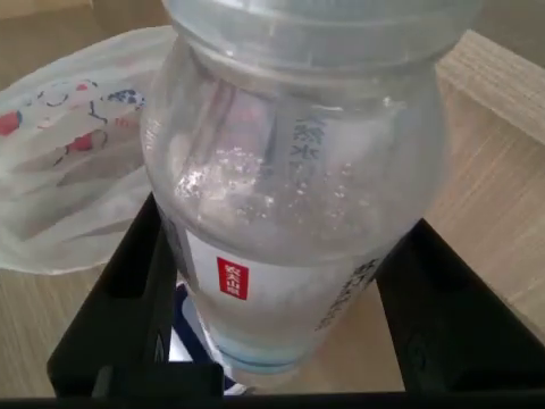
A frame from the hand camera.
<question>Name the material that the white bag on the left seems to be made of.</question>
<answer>Thin plastic</answer>
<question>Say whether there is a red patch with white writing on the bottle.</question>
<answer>Yes, there is.</answer>
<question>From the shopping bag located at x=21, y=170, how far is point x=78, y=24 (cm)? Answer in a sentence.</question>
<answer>I'd say 37.4 centimeters.</answer>
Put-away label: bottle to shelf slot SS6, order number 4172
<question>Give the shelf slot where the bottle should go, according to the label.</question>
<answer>Shelf slot SS6</answer>
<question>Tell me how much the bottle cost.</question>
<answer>I can't tell the bottle's price from this photo.</answer>
